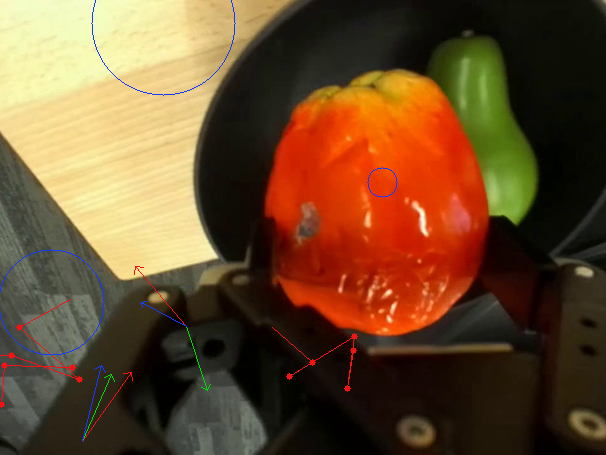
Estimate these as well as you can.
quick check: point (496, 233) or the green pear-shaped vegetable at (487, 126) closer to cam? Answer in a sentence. It's point (496, 233).
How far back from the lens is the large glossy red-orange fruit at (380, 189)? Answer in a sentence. The large glossy red-orange fruit at (380, 189) sits about 13 cm away.
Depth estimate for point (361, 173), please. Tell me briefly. About 13 cm from the camera.
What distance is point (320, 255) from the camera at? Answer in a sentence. It's about 14 cm away.
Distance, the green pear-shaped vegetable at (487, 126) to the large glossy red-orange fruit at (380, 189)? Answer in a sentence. That's roughly 9 cm.
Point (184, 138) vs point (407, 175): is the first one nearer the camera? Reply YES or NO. NO
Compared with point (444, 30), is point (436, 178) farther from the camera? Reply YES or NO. NO
